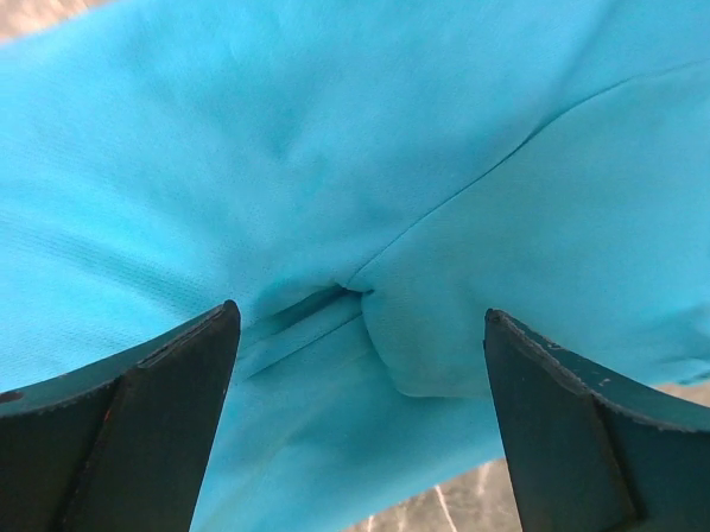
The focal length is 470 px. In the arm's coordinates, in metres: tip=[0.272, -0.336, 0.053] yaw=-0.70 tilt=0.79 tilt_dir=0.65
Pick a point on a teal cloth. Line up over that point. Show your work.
Teal cloth: pixel (375, 158)
Going straight down, the gripper lands at: (346, 299)
Error right in the image ≈ 0.010 m
Error up in the image ≈ 0.053 m
Image right, in the arm's axes = (cos(yaw), sin(yaw)) = (cos(-0.70), sin(-0.70)) = (0.765, -0.644)
Image up, in the arm's axes = (-sin(yaw), cos(yaw)) = (0.644, 0.765)
Move = error right × image right + error up × image up = 0.010 × (0.765, -0.644) + 0.053 × (0.644, 0.765) = (0.042, 0.034) m
Target = tip + move = (0.272, -0.336) + (0.042, 0.034) = (0.314, -0.302) m
Distance to move = √(0.042² + 0.034²) = 0.054 m
Already lined up (within 0.02 m)? 0.054 ≥ 0.02, so no
